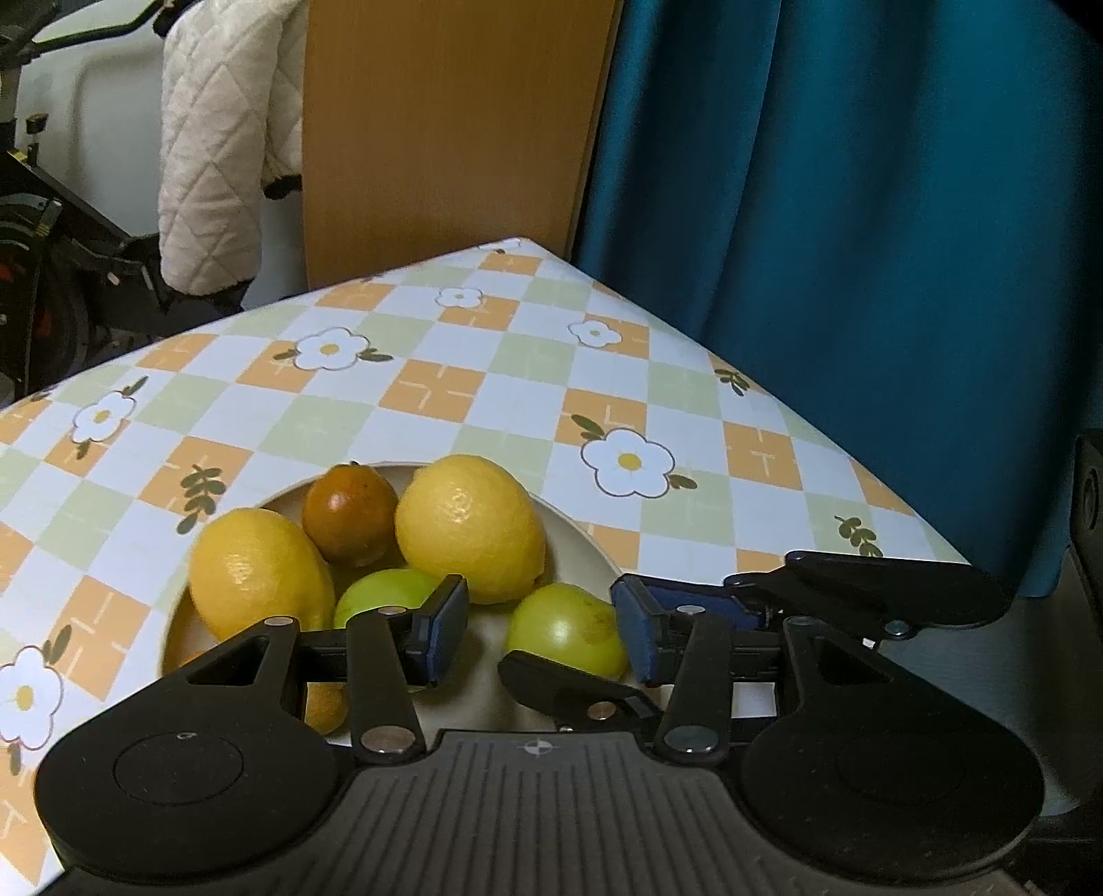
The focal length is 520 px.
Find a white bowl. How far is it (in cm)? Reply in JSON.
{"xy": [587, 545], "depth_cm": 22.1}
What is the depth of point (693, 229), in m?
0.48
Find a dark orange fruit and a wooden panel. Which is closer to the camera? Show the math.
Dark orange fruit: pixel (350, 514), depth ≈ 19.8 cm
Wooden panel: pixel (449, 131), depth ≈ 44.0 cm
Compare the depths: 19.8 < 44.0
Answer: dark orange fruit
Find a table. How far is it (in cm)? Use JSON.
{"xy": [483, 387], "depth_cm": 32.9}
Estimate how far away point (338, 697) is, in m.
0.16
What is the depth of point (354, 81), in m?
0.38
